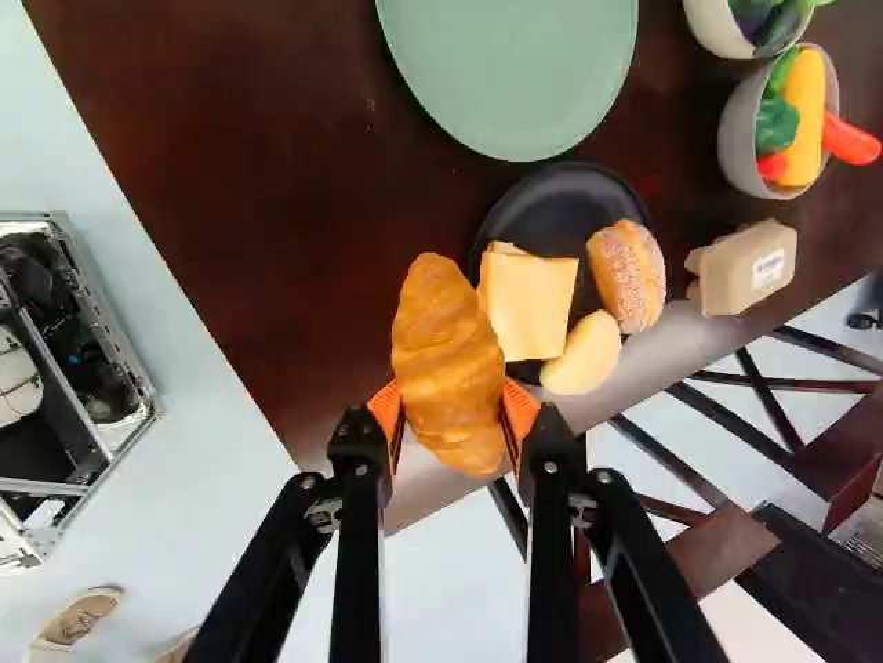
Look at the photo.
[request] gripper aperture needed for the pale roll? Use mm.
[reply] Roughly 61 millimeters.
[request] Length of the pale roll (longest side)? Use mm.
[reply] It's 108 millimeters long.
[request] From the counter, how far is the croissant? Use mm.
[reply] 242 millimeters
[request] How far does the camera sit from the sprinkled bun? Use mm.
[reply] 353 millimeters or so.
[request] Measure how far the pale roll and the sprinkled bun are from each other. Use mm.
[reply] Approximately 96 millimeters.
